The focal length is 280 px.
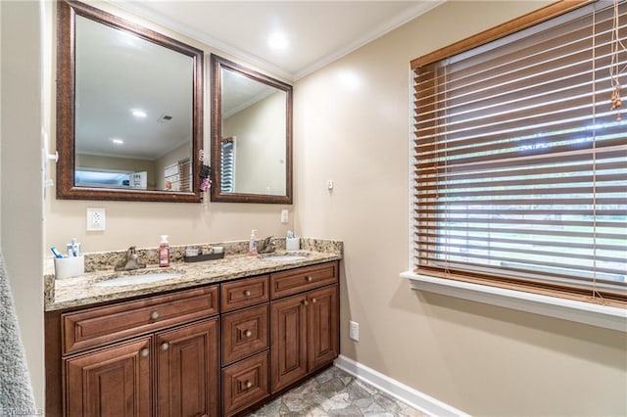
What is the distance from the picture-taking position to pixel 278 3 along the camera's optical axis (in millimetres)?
1678

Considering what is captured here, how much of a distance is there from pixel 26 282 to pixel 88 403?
2.64 feet

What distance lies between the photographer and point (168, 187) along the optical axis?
73.3 inches

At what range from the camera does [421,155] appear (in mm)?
1744

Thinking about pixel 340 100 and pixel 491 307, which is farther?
pixel 340 100

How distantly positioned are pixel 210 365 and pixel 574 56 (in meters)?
2.26

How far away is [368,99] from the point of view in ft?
6.60

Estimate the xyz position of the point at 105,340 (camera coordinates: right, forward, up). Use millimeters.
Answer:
(-854, 1151, -540)

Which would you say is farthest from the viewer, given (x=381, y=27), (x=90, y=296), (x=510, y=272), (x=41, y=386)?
(x=381, y=27)

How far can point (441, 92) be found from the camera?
1.65 metres

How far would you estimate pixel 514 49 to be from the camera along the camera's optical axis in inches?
55.4

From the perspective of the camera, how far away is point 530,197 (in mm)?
1358

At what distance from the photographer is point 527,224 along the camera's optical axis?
1369 mm

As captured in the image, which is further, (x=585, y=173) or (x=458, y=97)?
(x=458, y=97)

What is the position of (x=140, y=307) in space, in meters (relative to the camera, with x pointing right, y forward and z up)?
(-0.76, 1.24, -0.44)

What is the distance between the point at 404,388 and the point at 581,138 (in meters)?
1.67

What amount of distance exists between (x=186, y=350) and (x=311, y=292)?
2.83 ft

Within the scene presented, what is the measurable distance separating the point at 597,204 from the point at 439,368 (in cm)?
116

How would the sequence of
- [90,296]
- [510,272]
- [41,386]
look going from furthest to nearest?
[510,272]
[90,296]
[41,386]

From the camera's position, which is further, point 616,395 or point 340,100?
point 340,100

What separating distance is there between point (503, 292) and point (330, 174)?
138 centimetres

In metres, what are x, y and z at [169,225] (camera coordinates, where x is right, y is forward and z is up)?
(-0.95, 1.87, -0.11)

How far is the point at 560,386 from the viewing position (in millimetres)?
1271
